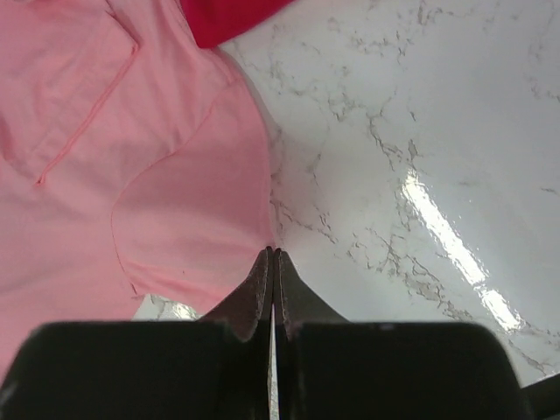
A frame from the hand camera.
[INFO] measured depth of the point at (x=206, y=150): 25 centimeters
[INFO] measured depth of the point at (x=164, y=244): 26 centimeters
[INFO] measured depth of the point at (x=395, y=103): 22 centimeters
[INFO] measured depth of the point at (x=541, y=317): 22 centimeters
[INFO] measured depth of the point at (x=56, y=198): 30 centimeters
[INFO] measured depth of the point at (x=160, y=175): 26 centimeters
